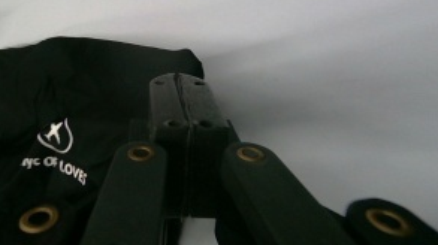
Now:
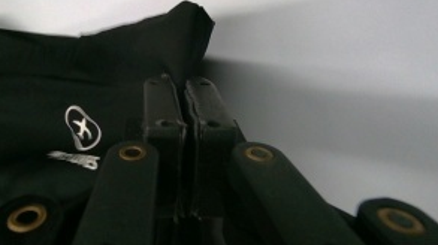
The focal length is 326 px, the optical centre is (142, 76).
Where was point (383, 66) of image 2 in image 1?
out of view
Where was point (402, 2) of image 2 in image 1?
out of view
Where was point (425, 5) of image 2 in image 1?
out of view
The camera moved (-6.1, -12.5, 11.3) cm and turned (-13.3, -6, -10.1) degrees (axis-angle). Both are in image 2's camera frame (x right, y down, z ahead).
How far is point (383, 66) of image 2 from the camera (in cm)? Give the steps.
Match in image 1: out of view, so can't triangulate
Depth by eye ~ 11.0 cm
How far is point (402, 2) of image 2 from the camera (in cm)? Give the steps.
Match in image 1: out of view, so can't triangulate
Depth by eye ~ 11.2 cm
